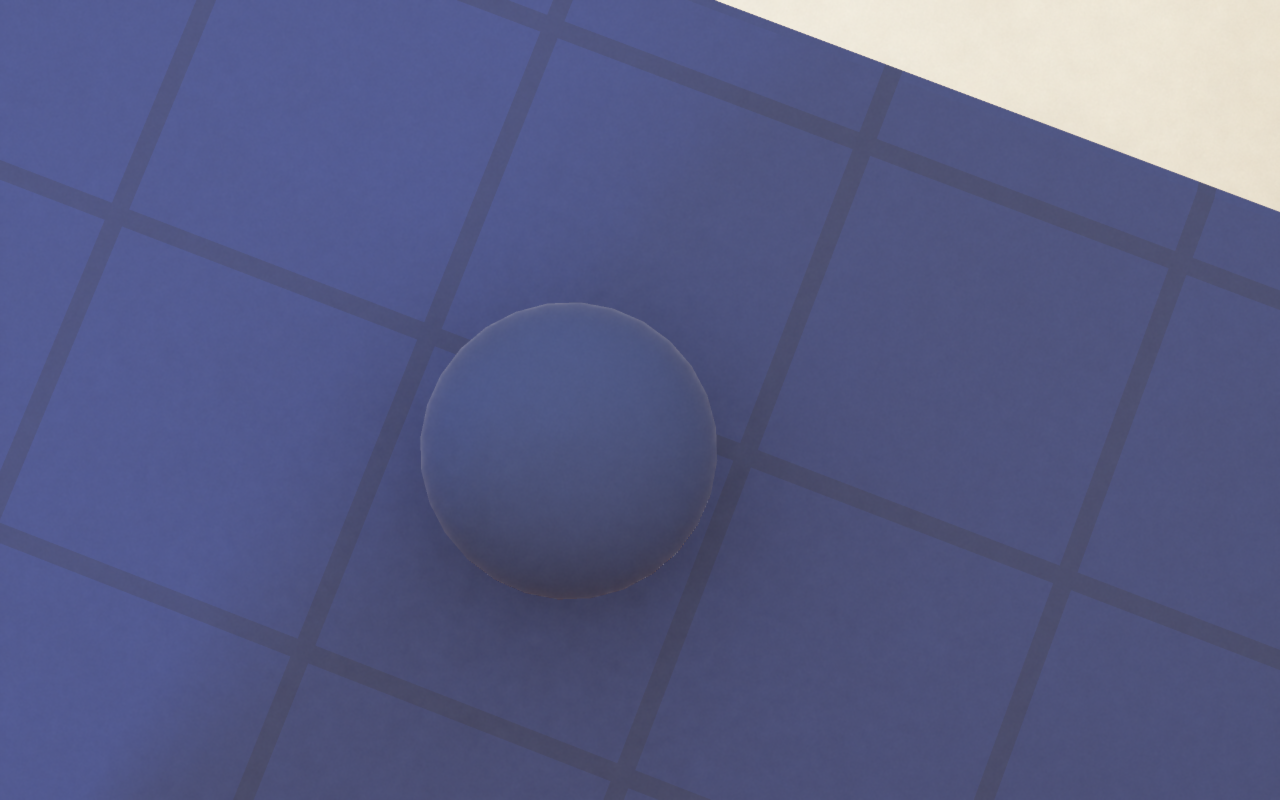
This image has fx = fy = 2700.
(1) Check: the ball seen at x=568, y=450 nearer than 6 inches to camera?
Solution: no
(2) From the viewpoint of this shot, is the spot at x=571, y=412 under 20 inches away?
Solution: yes
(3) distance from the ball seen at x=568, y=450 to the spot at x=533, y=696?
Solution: I'd say 2.0 inches.
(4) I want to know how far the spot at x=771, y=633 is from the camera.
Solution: About 14.9 inches.
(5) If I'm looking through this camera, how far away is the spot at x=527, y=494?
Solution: 13.5 inches or so.
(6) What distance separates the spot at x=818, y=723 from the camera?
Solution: About 14.9 inches from the camera.
